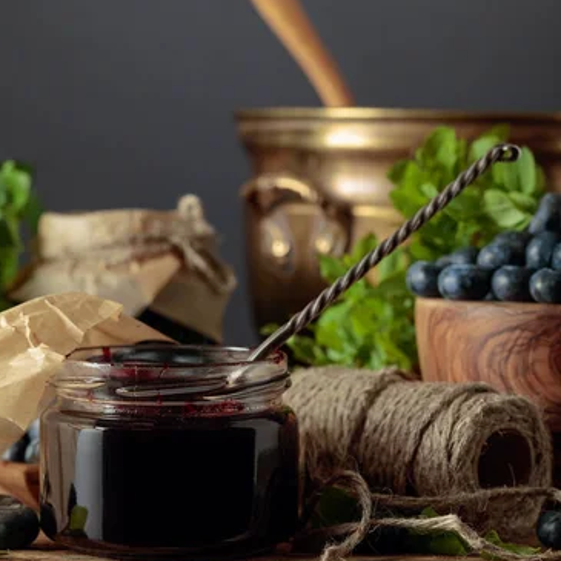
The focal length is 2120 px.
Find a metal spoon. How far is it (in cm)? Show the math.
Location: (371, 262)
Endpoints: (223, 388), (515, 145)
Apparent size = √((515 − 223)² + (388 − 145)²) = 380 px
Physical size ≈ 11.9 cm
Distance = focal length × physical size / apparent size = 2120 × 11.9 / 380 = 66.4 cm
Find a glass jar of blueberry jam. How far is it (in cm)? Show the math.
Location: (169, 454)
Endpoints: (43, 451), (295, 457)
Apparent size = √((295 − 43)² + (457 − 451)²) = 252 px
Physical size ≈ 7.7 cm
Distance = focal length × physical size / apparent size = 2120 × 7.7 / 252 = 64.8 cm
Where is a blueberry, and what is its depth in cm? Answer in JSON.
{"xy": [6, 523], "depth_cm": 67.7}
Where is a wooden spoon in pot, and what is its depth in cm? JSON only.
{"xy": [295, 31], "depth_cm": 107.0}
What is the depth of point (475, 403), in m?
0.69
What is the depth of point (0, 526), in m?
0.68
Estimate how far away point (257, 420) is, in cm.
65.5
